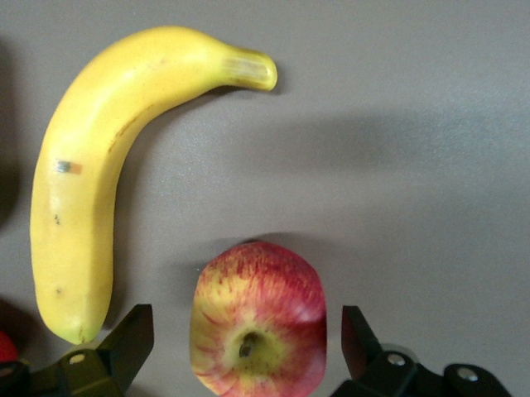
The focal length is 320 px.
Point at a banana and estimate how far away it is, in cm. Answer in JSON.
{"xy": [159, 68], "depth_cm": 14.9}
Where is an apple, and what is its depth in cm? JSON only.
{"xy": [258, 324], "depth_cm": 13.1}
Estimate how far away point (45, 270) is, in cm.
16.3
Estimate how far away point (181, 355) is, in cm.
20.7
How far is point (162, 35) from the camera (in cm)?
14.9
